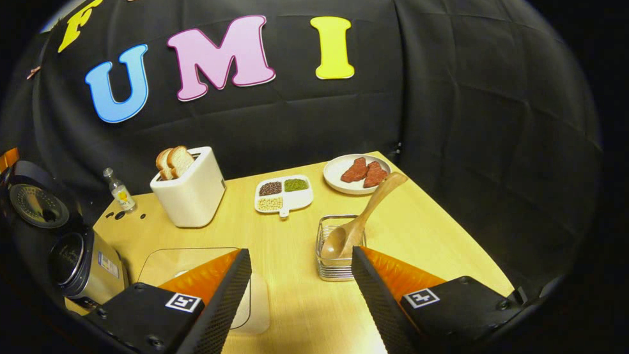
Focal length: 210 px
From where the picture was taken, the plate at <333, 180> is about 60 centimetres away.
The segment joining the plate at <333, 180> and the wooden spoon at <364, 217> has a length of 30 centimetres.
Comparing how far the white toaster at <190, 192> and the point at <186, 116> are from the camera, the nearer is the white toaster at <190, 192>.
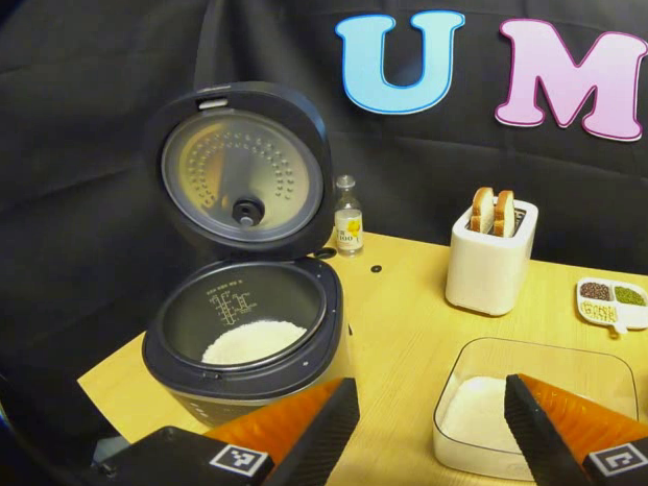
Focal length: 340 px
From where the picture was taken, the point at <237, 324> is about 49 centimetres away.
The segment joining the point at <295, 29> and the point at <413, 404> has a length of 105 centimetres.
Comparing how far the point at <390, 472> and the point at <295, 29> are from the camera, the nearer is the point at <390, 472>.
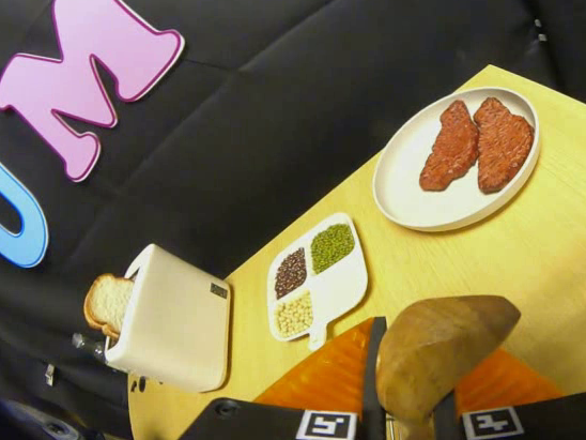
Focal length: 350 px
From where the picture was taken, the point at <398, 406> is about 8 centimetres away.
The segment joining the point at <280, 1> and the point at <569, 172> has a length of 51 centimetres.
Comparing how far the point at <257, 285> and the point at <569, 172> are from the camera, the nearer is the point at <569, 172>.
